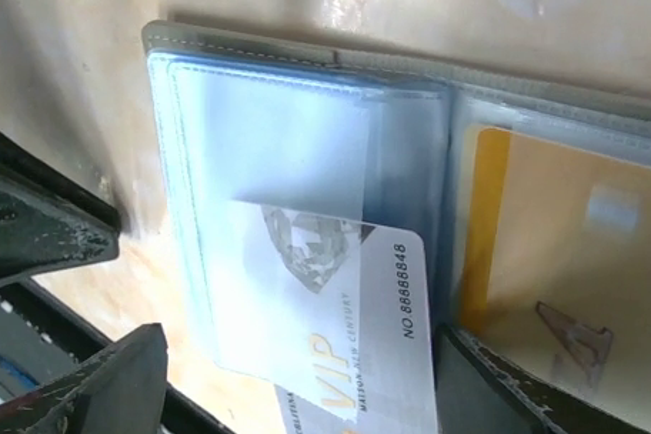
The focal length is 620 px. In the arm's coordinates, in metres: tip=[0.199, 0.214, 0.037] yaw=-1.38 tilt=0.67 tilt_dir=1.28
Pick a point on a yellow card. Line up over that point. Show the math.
Yellow card: pixel (624, 260)
Spot straight below the gripper: (323, 313)
Offset right in the image ≈ 0.061 m
Offset up in the image ≈ 0.031 m
Image right, in the arm's axes = (cos(yaw), sin(yaw)) = (cos(-1.38), sin(-1.38)) = (0.190, -0.982)
Image up, in the arm's axes = (-sin(yaw), cos(yaw)) = (0.982, 0.190)
Move = offset right × image right + offset up × image up = 0.061 × (0.190, -0.982) + 0.031 × (0.982, 0.190) = (0.042, -0.054) m
New position = tip + move = (0.199, 0.214) + (0.042, -0.054) = (0.241, 0.160) m
Distance to move = √(0.042² + (-0.054)²) = 0.068 m
Lined up to begin with (within 0.02 m)? 0.068 ≥ 0.02, so no
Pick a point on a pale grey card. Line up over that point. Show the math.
Pale grey card: pixel (339, 331)
Spot straight below the gripper: (323, 313)
Offset right in the image ≈ 0.004 m
Offset up in the image ≈ -0.005 m
Image right, in the arm's axes = (cos(yaw), sin(yaw)) = (cos(-1.38), sin(-1.38)) = (0.190, -0.982)
Image up, in the arm's axes = (-sin(yaw), cos(yaw)) = (0.982, 0.190)
Move = offset right × image right + offset up × image up = 0.004 × (0.190, -0.982) + (-0.005) × (0.982, 0.190) = (-0.004, -0.005) m
New position = tip + move = (0.199, 0.214) + (-0.004, -0.005) = (0.195, 0.209) m
Distance to move = √((-0.004)² + (-0.005)²) = 0.006 m
Lined up to begin with (within 0.02 m)? 0.006 < 0.02, so yes
